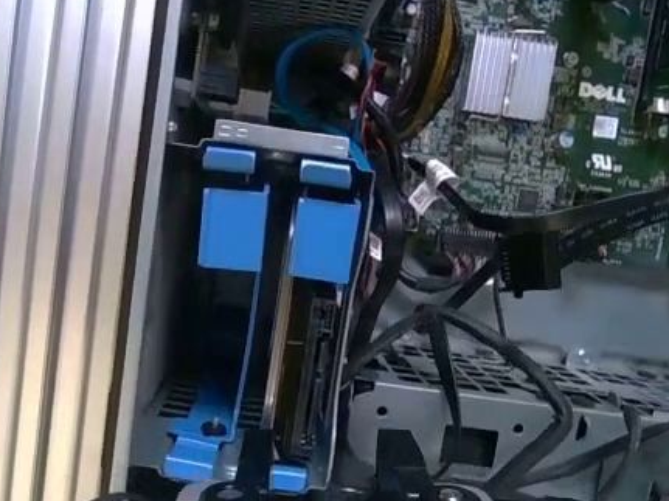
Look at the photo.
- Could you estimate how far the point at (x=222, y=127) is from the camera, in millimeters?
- About 196 millimeters.
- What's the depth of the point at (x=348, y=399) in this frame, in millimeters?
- About 267 millimeters.
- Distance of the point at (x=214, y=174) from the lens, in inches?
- About 7.9 inches.
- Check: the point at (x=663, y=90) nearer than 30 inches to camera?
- Yes.
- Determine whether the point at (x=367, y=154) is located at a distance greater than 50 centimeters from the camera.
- No.
